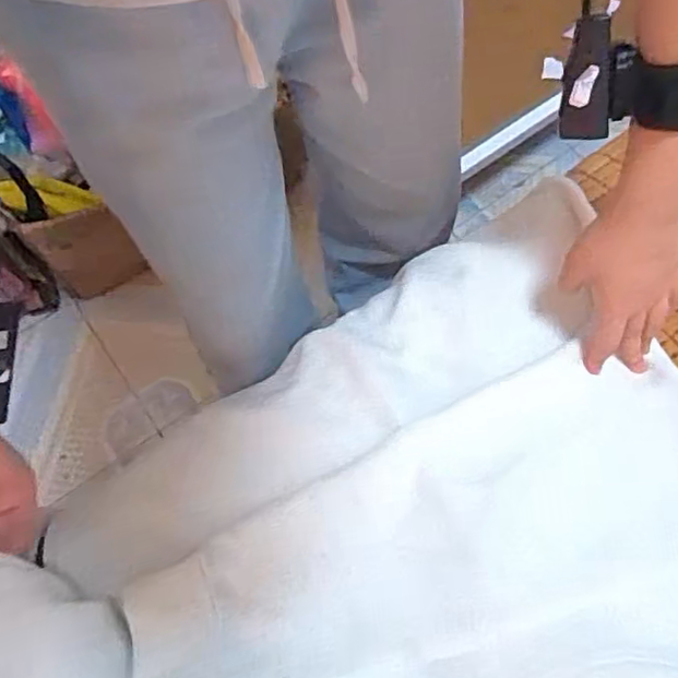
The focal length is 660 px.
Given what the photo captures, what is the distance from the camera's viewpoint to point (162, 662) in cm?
44.8

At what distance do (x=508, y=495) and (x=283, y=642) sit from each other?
0.184 meters

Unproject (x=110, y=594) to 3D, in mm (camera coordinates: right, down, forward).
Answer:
(-148, 171, 467)

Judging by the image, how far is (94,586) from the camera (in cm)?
47.4

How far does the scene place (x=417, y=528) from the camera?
46.8 cm

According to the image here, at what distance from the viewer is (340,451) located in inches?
19.81

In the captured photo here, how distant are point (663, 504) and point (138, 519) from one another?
384mm

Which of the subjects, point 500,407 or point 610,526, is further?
point 500,407

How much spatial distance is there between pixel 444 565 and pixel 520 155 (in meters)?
0.955

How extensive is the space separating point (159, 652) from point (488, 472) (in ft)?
0.823

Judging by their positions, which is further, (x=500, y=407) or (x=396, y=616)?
(x=500, y=407)

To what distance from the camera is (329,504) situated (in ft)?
1.589

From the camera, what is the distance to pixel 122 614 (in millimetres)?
466

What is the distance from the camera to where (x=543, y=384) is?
508 millimetres

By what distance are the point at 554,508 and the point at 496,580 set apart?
66mm

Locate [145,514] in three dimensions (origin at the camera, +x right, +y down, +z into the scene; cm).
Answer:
(-13.9, 13.1, 51.5)

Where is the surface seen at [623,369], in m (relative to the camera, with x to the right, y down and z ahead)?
(0.233, 0.025, 0.507)

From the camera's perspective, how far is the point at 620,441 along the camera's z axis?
47.8 cm

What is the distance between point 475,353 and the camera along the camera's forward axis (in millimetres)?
526

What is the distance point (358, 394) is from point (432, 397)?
5.9cm
